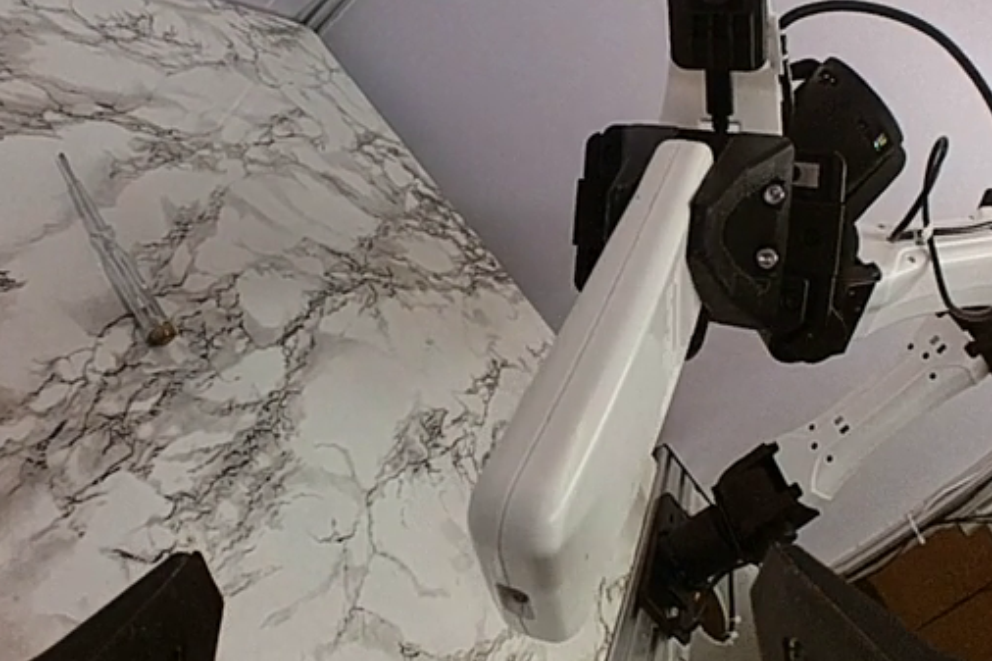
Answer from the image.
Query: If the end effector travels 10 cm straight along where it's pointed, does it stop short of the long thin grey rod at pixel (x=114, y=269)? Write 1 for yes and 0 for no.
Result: 1
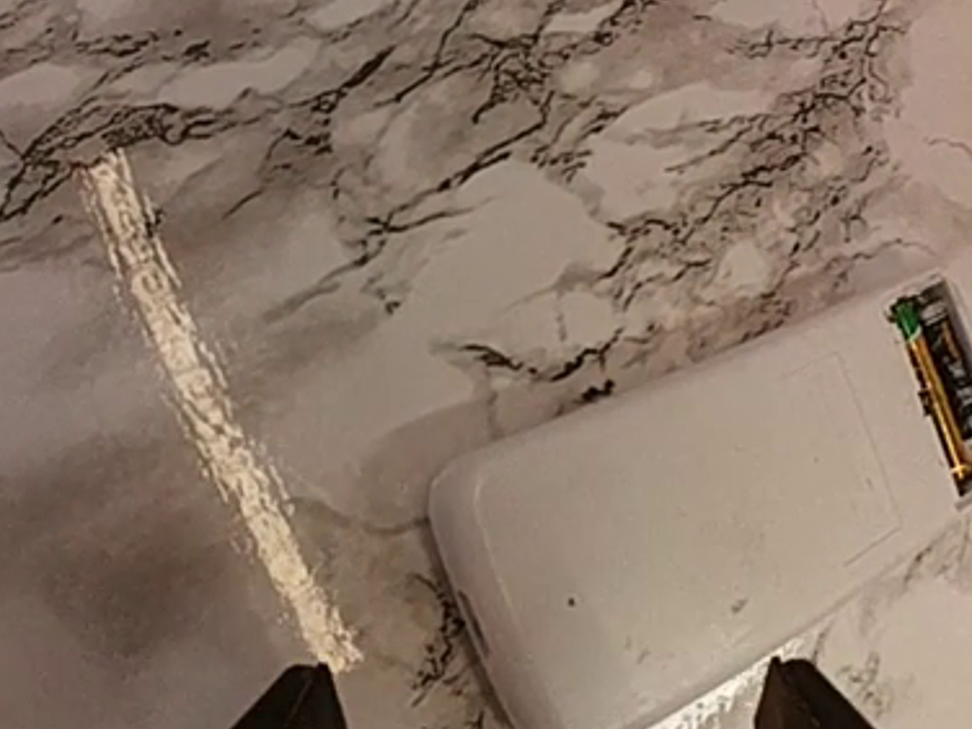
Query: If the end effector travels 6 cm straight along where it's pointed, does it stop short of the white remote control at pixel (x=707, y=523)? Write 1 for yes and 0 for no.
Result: 0
